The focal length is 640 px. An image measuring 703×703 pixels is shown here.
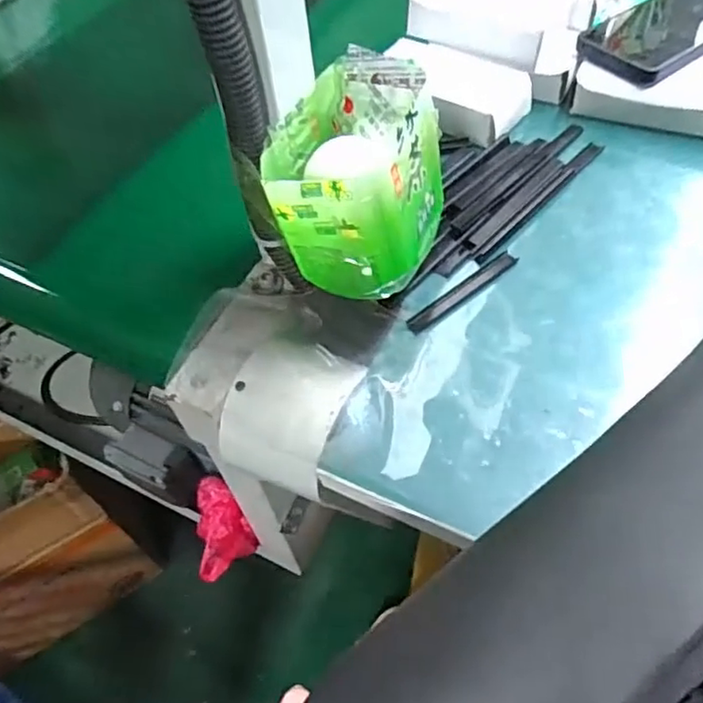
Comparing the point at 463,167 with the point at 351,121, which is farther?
the point at 463,167

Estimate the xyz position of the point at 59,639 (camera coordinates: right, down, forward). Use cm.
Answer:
(-43.7, 43.3, 95.5)

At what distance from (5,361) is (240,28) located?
73.0 centimetres

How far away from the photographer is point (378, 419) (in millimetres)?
374

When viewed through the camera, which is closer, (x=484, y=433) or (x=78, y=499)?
(x=484, y=433)

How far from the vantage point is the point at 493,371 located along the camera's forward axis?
1.280ft

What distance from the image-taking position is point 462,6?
21.39 inches

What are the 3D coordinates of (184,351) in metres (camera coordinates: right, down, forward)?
(-0.107, 0.000, 0.408)

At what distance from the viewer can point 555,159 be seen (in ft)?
1.620

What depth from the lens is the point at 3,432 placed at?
99.9 cm

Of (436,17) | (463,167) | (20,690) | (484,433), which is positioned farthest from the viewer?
(20,690)

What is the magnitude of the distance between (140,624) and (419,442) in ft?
2.633

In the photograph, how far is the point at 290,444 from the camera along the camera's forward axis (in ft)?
1.251

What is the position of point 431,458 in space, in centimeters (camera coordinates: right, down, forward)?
(4.6, 6.1, 36.3)

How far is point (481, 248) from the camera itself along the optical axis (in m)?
0.446

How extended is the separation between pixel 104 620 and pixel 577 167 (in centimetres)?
92.1

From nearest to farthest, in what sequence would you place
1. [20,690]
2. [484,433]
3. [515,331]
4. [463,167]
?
[484,433], [515,331], [463,167], [20,690]

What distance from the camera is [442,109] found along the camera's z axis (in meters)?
0.508

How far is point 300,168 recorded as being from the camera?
378mm

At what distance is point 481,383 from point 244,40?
0.746 ft

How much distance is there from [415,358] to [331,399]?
6.0cm

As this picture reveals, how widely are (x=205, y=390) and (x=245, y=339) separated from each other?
0.042 metres

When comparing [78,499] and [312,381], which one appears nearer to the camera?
[312,381]
